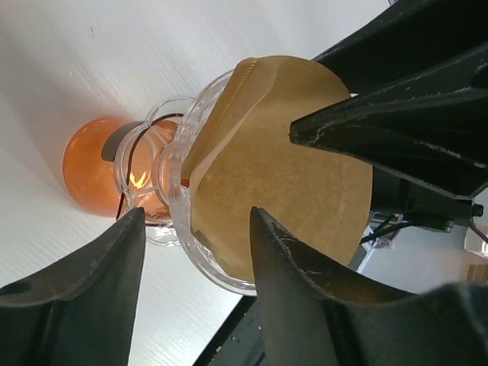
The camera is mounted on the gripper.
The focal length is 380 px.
The lateral offset of the brown paper coffee filter at 242,165 from the gripper fingertips is 0.8 in right.
Moving straight along its axis, the tool tip reaches the level of the brown paper coffee filter at 242,165 after 1.0 in.
